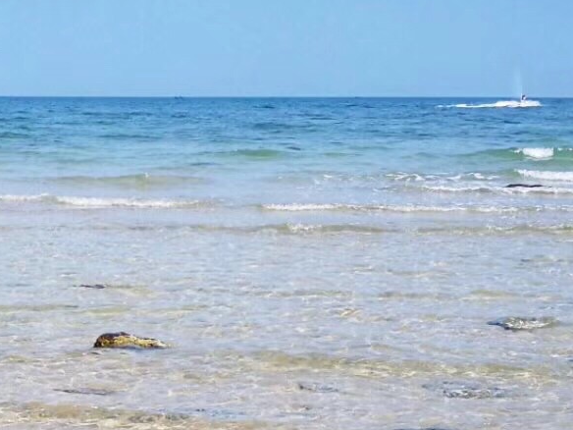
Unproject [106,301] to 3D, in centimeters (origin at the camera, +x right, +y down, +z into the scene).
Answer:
(-179, 86, 1207)

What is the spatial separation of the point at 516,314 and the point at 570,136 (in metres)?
41.6

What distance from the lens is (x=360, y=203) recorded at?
2444 cm

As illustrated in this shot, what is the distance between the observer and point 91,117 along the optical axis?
6745cm

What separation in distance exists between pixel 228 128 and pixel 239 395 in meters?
46.5

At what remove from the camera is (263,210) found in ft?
75.7

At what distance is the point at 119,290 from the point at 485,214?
11.6 m

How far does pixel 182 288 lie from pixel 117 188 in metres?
14.9

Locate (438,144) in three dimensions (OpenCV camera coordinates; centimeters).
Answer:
(530, -243, 4521)

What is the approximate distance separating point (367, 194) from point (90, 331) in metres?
16.5

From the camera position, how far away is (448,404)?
8497mm

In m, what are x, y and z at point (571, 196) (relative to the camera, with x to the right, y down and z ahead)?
(6.15, -0.34, 27.95)

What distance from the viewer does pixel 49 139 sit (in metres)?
45.1

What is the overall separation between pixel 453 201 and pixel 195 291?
13.2 metres

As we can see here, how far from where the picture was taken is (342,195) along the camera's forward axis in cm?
2624

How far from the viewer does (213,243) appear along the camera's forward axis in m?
17.5

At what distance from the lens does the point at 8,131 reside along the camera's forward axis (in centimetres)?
5041

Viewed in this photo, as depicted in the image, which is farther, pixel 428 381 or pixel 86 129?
pixel 86 129

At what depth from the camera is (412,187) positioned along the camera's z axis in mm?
29056
